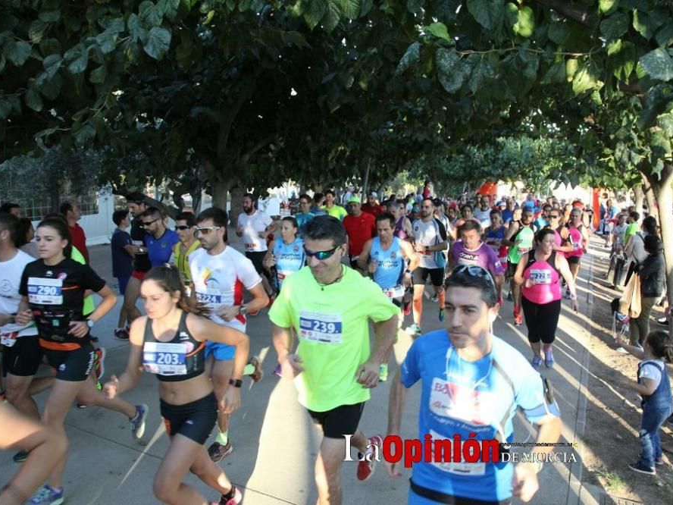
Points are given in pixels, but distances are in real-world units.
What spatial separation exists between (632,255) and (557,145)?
882cm

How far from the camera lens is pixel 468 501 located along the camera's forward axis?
2.35 metres

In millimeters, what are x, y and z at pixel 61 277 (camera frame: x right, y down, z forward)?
(-1937, 174, 3986)

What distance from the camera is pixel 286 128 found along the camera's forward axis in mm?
9524

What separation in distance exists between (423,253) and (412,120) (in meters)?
2.88

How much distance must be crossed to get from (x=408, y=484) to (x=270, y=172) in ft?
24.8

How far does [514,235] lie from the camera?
965cm

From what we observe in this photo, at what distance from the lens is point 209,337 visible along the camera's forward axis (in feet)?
11.0

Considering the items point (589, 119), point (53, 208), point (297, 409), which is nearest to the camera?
point (297, 409)

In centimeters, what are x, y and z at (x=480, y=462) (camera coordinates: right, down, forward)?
(61, 88, 233)

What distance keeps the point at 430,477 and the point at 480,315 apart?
2.45ft

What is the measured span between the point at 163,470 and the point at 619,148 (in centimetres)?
566

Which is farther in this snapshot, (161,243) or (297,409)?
(161,243)

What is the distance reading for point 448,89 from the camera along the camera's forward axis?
129 inches

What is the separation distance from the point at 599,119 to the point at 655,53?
5.29 meters

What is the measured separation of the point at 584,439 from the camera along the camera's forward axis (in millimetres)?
4676

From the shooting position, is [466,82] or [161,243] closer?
[466,82]

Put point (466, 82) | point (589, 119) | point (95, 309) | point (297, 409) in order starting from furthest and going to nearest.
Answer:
1. point (589, 119)
2. point (297, 409)
3. point (95, 309)
4. point (466, 82)

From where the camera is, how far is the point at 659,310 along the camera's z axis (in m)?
10.0

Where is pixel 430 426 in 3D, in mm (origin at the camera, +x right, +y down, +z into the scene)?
(417, 769, 2457)

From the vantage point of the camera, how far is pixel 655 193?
6.41 meters

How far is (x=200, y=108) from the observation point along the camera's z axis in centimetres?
797

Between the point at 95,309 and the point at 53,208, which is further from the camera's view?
the point at 53,208
